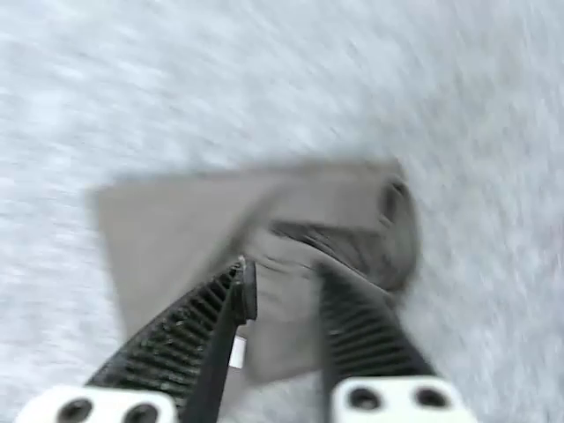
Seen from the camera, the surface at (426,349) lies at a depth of 27 centimetres.
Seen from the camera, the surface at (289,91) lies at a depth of 23 centimetres.
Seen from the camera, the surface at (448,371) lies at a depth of 27 centimetres.
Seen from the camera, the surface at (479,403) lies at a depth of 28 centimetres.
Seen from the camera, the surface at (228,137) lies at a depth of 23 centimetres.
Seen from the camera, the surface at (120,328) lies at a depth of 25 centimetres.
